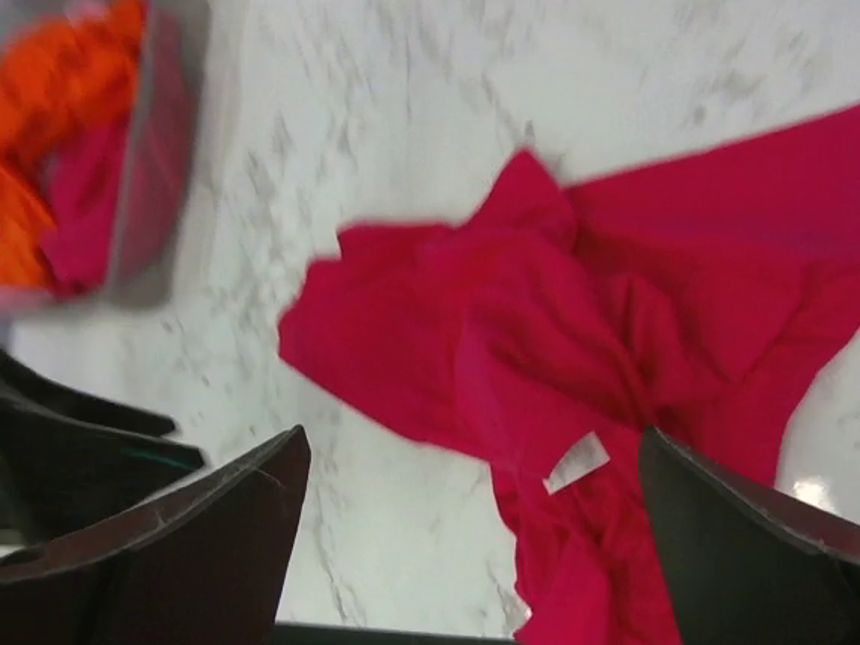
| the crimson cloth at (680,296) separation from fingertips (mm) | 278 |
